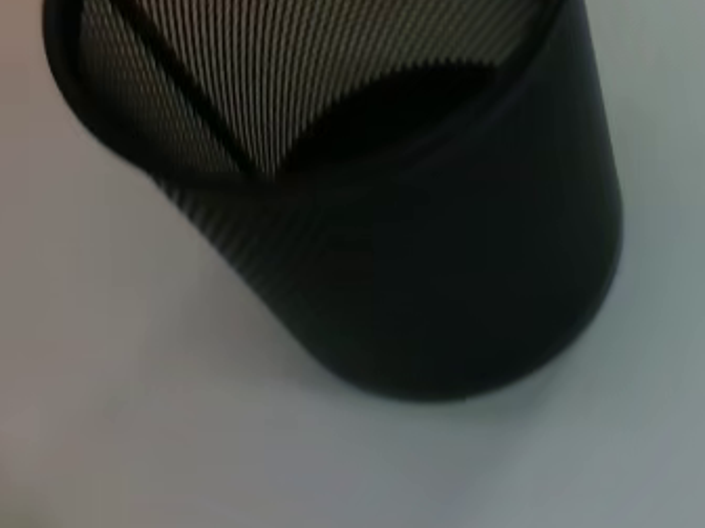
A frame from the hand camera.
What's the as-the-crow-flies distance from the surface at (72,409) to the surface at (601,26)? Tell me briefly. ~148 mm
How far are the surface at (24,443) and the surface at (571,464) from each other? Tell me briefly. Around 120 mm, point to point.
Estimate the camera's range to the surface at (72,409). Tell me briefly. About 290 mm from the camera.
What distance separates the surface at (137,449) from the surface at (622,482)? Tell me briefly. Somewhere around 103 mm.
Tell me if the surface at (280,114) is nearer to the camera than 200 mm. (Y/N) N
